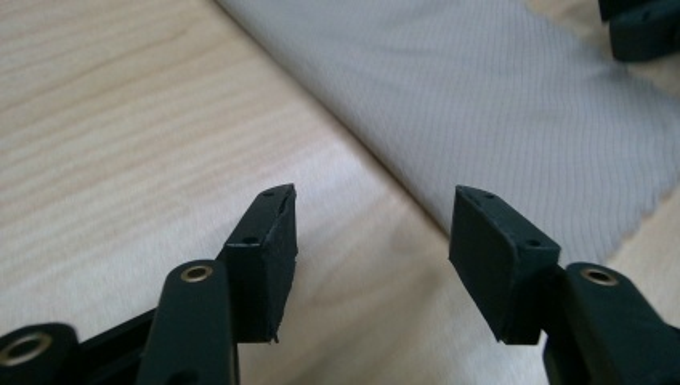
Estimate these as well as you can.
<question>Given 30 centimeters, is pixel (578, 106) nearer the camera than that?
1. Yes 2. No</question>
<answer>1</answer>
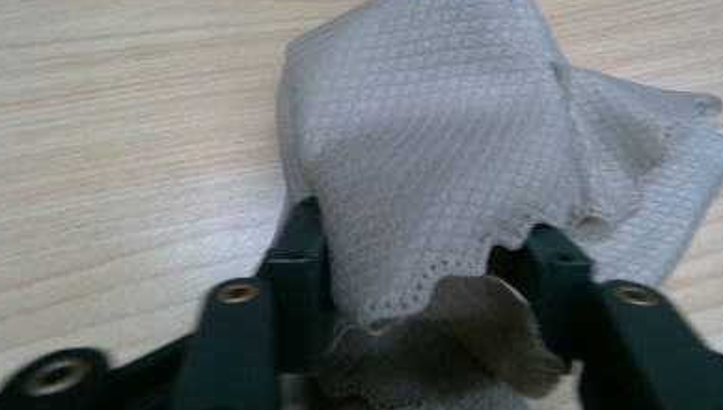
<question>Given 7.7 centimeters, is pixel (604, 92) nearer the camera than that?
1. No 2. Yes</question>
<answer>1</answer>
